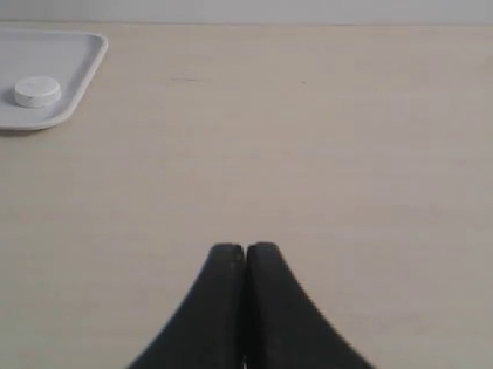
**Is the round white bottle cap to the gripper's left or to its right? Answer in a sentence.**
Relative to the gripper, the round white bottle cap is on the left.

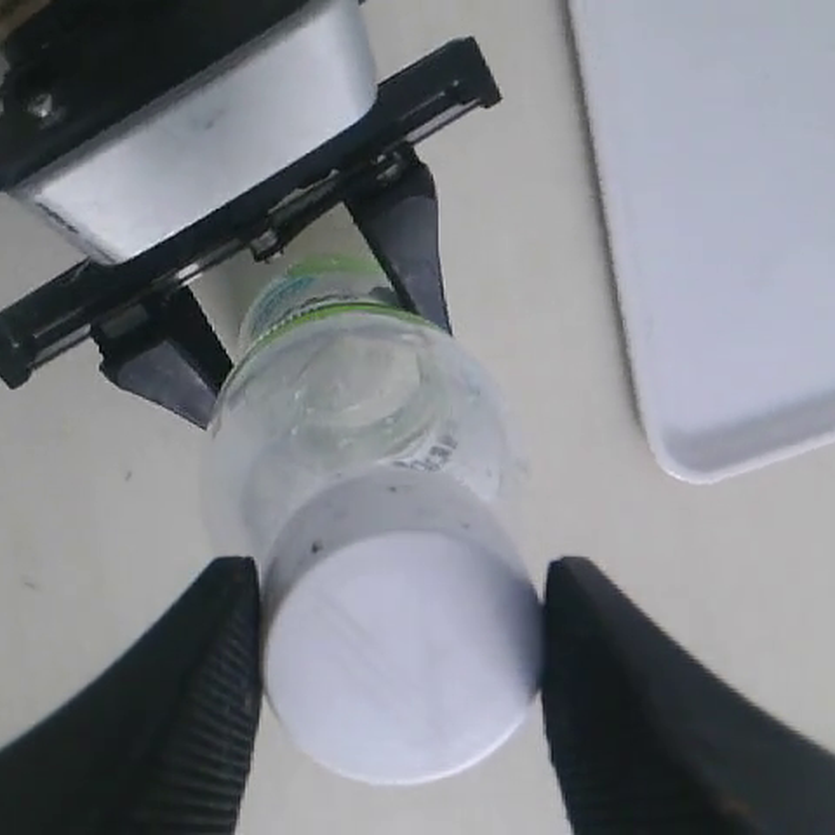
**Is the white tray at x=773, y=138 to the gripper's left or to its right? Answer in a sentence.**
Relative to the gripper, the white tray is on the right.

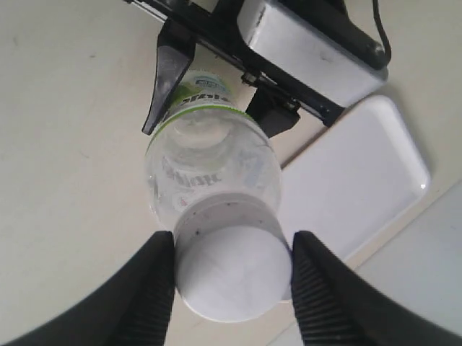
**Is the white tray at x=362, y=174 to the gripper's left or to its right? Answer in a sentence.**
Relative to the gripper, the white tray is on the right.

